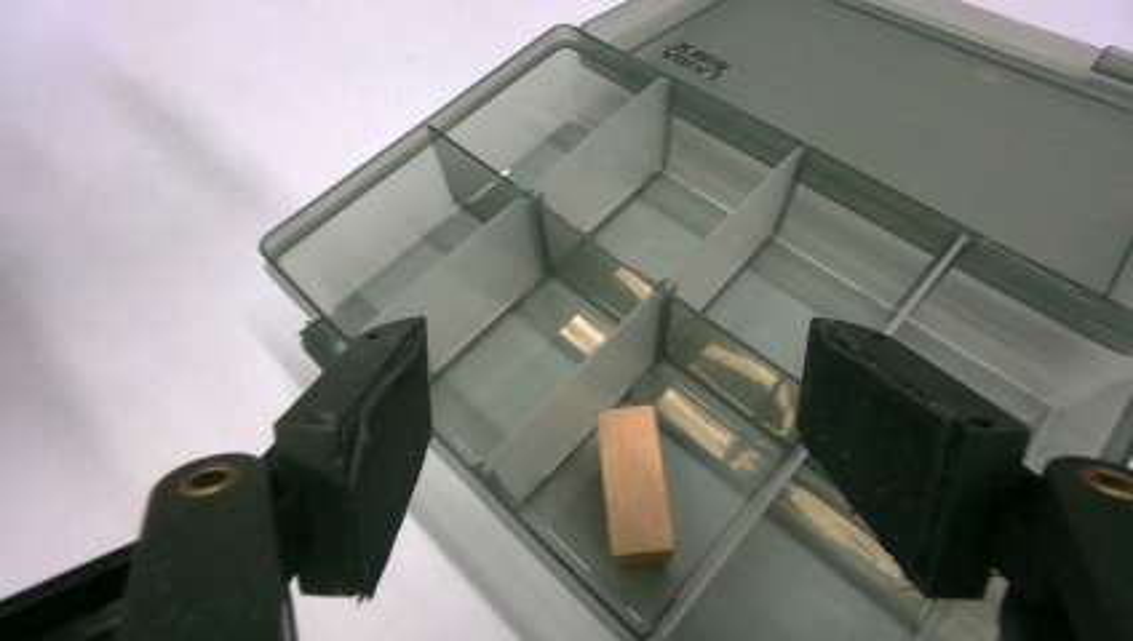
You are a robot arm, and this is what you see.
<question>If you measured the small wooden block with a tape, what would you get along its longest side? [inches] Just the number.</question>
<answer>1.5</answer>
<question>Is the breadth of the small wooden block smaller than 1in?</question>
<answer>yes</answer>
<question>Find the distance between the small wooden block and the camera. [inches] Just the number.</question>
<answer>5.5</answer>
